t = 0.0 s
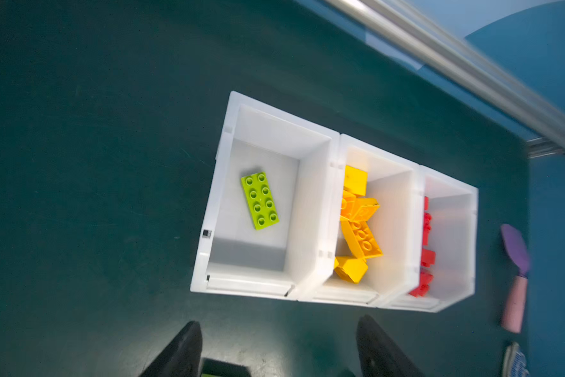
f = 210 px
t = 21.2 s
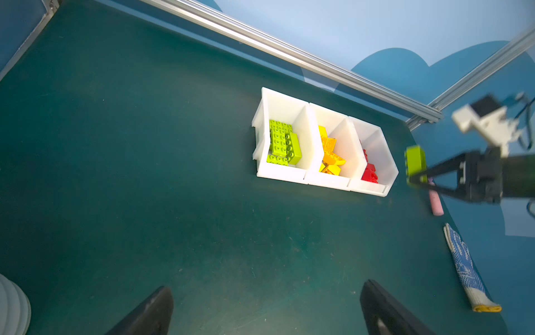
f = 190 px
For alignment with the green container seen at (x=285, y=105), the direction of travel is right.
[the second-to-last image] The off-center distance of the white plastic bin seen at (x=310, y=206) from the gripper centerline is 4.0cm to the right.
